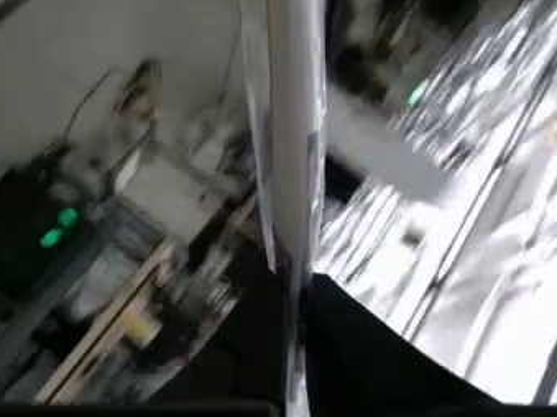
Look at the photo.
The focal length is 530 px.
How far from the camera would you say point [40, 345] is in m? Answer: 2.79 m
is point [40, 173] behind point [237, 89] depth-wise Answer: no
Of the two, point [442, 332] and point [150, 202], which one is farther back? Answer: point [442, 332]
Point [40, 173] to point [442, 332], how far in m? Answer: 3.18 m
